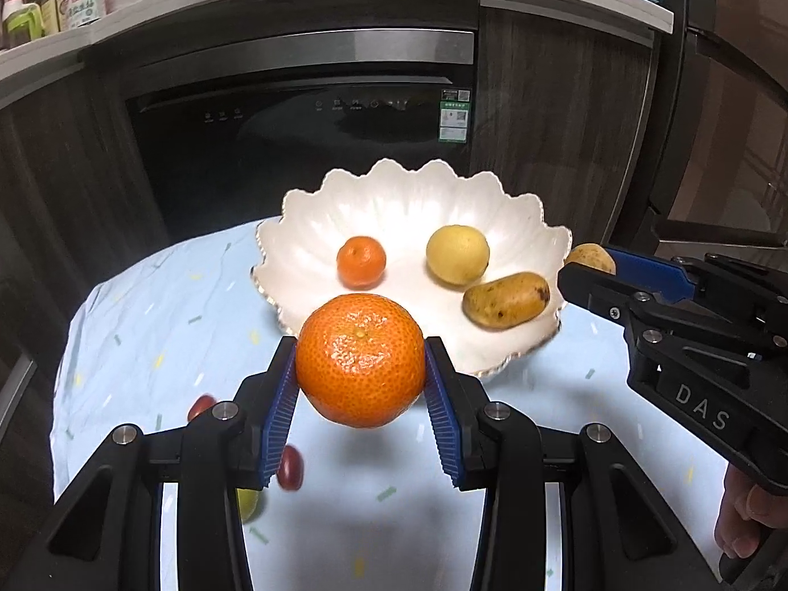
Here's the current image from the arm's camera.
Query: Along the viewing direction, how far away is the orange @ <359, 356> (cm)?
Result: 9.7
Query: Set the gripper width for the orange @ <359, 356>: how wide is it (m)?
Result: 0.039
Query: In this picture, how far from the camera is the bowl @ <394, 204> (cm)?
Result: 39.9
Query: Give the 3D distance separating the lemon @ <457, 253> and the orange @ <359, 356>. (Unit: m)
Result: 0.221
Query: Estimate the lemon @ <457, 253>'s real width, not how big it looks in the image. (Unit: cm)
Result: 5.8
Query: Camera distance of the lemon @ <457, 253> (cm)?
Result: 29.8
